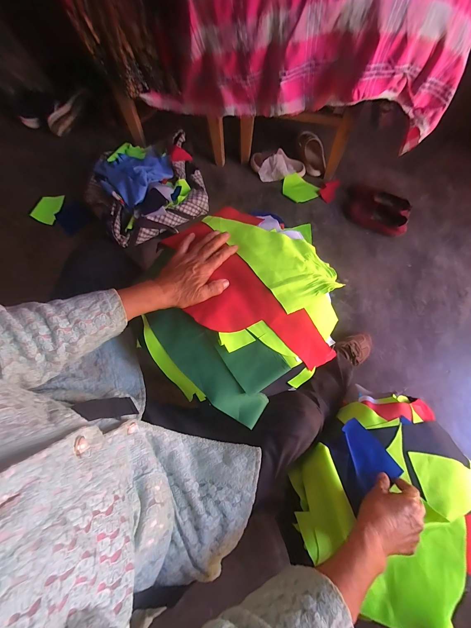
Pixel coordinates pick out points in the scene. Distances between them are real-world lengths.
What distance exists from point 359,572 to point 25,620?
34.3 cm

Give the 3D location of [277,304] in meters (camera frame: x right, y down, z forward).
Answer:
(0.070, -0.015, 0.421)

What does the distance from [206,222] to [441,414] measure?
0.908m

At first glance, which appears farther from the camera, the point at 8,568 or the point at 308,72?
the point at 308,72

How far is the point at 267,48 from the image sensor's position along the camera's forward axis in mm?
603

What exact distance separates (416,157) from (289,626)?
4.295 ft

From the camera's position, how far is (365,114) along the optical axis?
823mm

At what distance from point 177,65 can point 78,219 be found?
2.108 ft

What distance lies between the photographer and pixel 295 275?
17.14 inches

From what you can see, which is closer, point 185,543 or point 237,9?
point 185,543

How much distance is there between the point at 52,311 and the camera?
0.328 m

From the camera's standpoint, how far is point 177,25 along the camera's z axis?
0.660 meters

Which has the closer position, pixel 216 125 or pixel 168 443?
pixel 168 443

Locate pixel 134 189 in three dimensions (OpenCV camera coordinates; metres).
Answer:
(-0.352, -0.435, 0.886)

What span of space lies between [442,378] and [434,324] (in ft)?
0.596

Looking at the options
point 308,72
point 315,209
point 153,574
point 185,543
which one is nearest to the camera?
point 153,574

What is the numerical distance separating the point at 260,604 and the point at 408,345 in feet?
2.701

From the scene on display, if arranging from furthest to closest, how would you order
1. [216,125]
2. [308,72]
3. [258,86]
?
1. [216,125]
2. [258,86]
3. [308,72]

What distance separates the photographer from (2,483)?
16.6 centimetres

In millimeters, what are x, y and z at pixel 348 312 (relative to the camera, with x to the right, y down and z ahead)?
(386, -5, 873)

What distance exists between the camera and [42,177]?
43.51 inches

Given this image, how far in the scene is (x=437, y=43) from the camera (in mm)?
542

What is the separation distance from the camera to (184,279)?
40.9 cm
